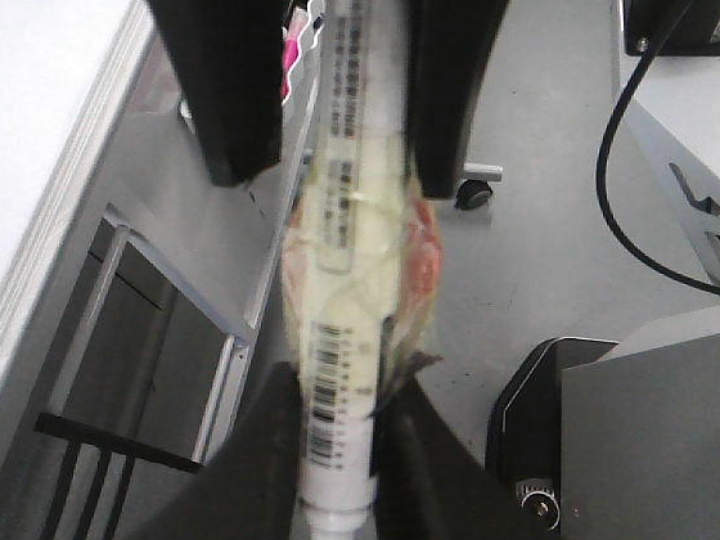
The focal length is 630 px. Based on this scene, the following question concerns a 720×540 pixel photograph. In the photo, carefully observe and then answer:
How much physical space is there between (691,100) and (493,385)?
29.47 inches

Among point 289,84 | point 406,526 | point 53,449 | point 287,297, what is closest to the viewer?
point 406,526

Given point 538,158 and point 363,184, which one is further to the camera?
point 538,158

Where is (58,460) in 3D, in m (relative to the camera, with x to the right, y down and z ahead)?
(-0.189, 0.119, 0.404)

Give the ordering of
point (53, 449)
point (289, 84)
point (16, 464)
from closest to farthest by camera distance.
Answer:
point (16, 464)
point (53, 449)
point (289, 84)

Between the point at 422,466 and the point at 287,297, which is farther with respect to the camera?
the point at 287,297

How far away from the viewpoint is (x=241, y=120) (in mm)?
96

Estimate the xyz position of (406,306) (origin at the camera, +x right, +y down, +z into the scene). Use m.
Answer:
(0.008, 0.006, 0.103)

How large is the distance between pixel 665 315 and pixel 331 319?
115.8cm

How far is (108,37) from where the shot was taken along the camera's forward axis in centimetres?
35.6

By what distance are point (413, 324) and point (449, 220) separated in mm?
1137

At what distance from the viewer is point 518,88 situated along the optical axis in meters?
1.327

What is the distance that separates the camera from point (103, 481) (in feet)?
1.490

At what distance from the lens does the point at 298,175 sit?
846 mm

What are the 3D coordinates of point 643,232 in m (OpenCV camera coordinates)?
(0.516, -0.070, 1.177)

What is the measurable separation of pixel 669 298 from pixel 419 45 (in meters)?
1.180

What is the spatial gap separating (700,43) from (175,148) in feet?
1.264

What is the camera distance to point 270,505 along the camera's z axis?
2.88 inches

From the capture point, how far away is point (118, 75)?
0.355 meters

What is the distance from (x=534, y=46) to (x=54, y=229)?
49.47 inches

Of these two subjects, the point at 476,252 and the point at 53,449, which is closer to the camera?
the point at 53,449

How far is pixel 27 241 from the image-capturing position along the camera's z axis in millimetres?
313

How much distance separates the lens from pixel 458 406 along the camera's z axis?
1.088 meters
